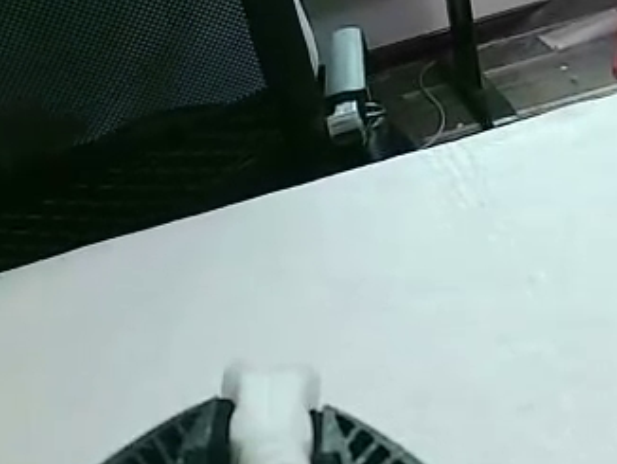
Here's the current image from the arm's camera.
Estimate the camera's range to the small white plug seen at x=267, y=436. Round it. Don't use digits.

Twelve centimetres

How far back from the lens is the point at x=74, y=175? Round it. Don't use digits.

Eighty-two centimetres

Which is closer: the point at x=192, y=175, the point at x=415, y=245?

The point at x=415, y=245

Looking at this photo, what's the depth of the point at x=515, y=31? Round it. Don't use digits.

Two hundred thirty-one centimetres

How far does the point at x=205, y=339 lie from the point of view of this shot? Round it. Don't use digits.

Thirty-eight centimetres

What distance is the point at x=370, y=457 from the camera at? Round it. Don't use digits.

Eleven centimetres

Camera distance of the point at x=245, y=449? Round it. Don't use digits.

Twelve centimetres

